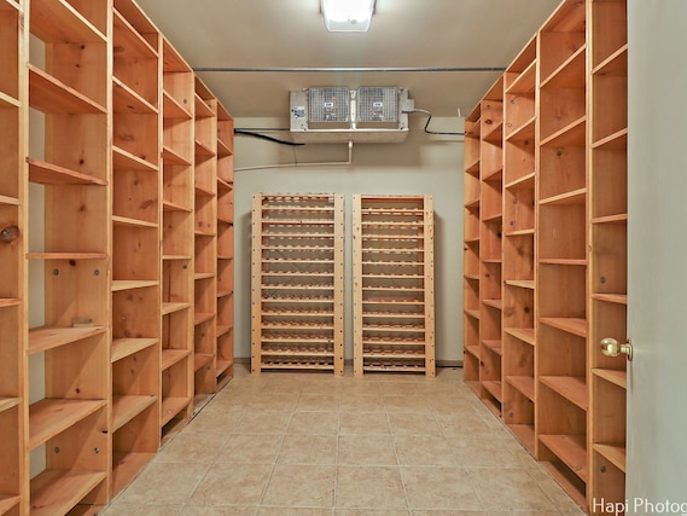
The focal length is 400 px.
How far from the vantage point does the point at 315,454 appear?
2.36 metres

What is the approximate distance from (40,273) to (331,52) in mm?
2408

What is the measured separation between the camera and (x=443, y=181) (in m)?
4.30

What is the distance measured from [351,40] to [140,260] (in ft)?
6.85

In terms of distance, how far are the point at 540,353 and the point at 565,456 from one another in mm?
528

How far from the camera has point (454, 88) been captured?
3660mm

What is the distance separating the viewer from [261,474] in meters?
2.15

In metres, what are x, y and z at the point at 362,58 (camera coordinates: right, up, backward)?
(0.15, 1.56, -3.15)

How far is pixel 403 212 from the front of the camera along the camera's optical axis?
3.98 metres

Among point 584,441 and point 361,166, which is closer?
point 584,441

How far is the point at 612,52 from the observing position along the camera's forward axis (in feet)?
5.86

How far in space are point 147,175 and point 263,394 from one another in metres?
1.99

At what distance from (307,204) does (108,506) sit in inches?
121

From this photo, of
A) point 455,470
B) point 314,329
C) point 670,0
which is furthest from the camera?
point 314,329

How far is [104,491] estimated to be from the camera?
6.14 feet

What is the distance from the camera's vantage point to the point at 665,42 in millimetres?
829

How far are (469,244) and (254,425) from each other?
240 centimetres

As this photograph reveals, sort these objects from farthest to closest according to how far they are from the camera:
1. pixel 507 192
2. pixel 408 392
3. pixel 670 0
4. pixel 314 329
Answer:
1. pixel 314 329
2. pixel 408 392
3. pixel 507 192
4. pixel 670 0

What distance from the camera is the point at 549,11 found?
2.56 meters

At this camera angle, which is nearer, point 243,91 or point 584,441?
point 584,441

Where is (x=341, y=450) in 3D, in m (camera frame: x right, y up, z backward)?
(-0.01, -1.15, -2.41)

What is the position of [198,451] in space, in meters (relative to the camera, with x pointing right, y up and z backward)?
(-0.86, -1.15, -2.40)

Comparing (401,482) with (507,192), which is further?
(507,192)
